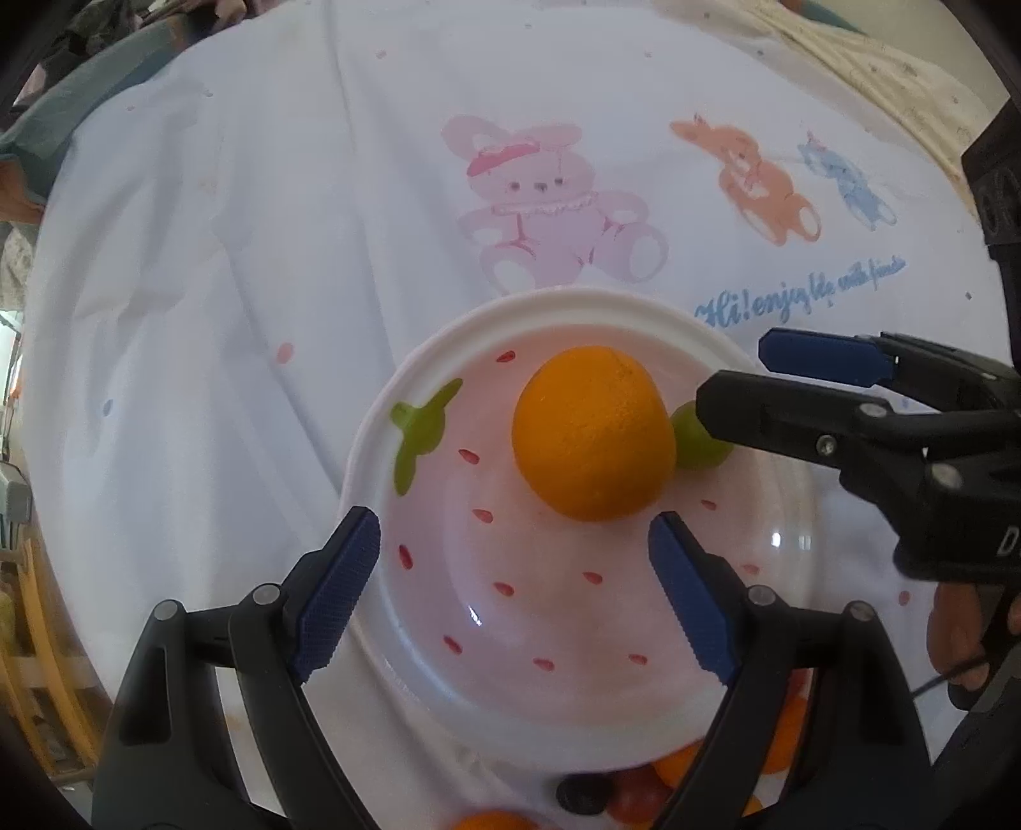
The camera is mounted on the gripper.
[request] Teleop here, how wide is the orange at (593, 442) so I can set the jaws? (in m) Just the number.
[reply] 0.053
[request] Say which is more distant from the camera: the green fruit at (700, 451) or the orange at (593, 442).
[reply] green fruit
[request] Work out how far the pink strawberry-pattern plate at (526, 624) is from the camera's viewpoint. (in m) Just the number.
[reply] 0.139
